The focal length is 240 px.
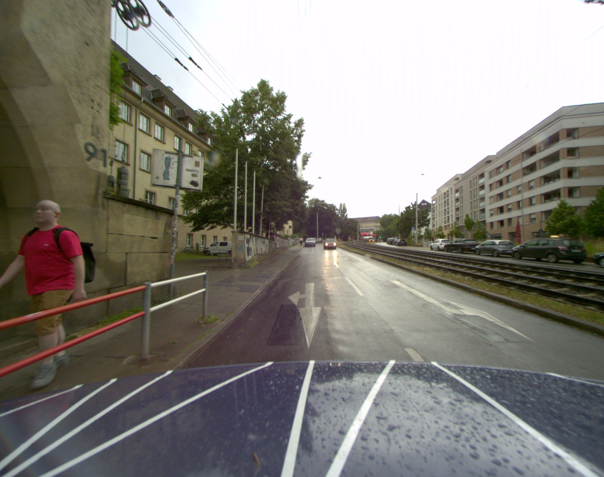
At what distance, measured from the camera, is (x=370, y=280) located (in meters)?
8.81

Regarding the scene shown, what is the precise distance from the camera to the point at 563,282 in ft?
27.5

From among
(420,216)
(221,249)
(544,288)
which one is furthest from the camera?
(420,216)

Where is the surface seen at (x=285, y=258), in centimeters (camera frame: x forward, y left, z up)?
(1802, 117, -153)

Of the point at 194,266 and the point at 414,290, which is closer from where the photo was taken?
the point at 414,290

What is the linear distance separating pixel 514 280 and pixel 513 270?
2.77 metres

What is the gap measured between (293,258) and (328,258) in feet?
9.04

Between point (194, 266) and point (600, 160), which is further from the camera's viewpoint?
point (600, 160)

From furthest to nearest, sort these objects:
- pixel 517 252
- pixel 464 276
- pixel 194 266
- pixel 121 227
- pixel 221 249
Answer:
pixel 221 249, pixel 517 252, pixel 194 266, pixel 464 276, pixel 121 227

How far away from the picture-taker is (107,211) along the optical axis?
421 centimetres

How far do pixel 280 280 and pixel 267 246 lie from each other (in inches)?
351

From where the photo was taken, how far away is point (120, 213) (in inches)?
177

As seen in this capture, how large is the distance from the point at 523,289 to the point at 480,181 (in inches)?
2519

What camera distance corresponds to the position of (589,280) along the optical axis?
8747mm

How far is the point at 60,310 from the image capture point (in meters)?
2.46

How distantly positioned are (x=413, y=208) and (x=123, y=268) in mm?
53210

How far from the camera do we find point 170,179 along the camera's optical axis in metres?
5.82

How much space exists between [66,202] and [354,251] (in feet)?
76.2

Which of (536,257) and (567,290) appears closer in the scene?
(567,290)

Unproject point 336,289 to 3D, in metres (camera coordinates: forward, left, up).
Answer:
(7.57, -1.14, -1.65)

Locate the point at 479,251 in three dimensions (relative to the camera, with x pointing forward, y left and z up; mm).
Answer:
(21775, -16992, -1245)

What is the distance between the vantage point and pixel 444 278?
8.33m

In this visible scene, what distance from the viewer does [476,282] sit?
8365mm
